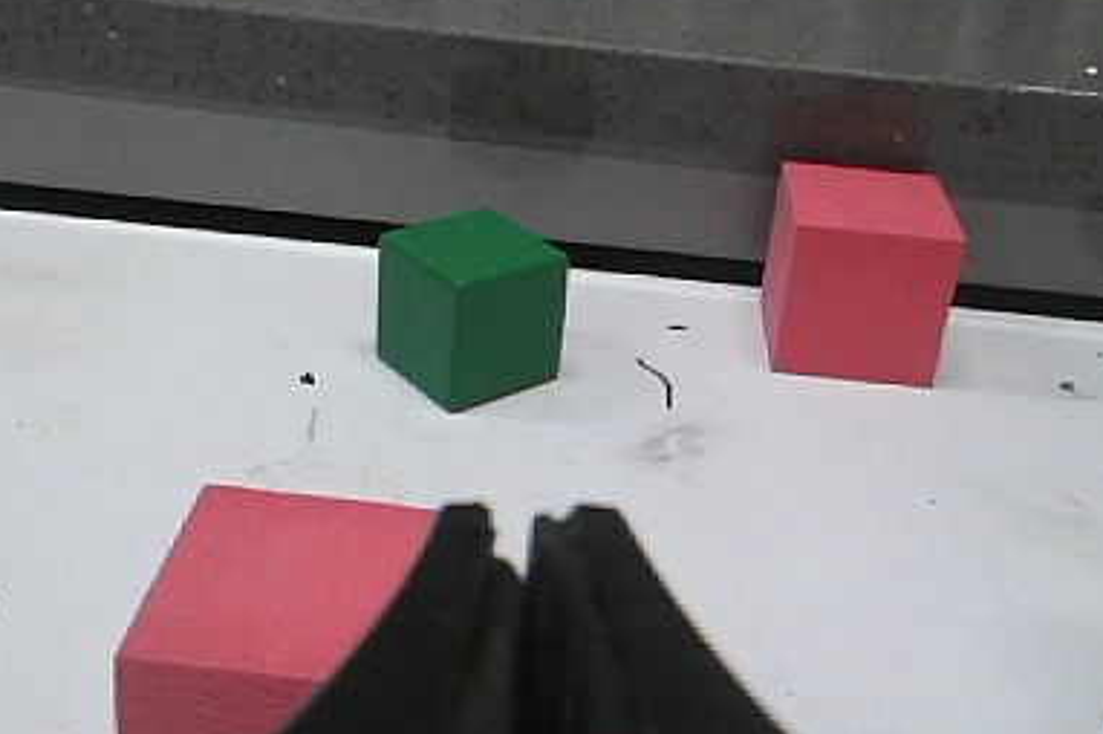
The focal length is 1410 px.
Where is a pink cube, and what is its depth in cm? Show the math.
Location: (867, 247)
Endpoints: (852, 376), (873, 172)
Span in pixels = √((873 - 852)² + (376 - 172)²) = 205 px
Actual span ≈ 7.8 cm
Depth = focal length × actual span / span in pixels = 1410 × 7.8 / 205 = 53.6 cm
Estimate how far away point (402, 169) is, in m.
0.577
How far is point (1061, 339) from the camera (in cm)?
56.2
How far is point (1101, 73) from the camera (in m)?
0.565
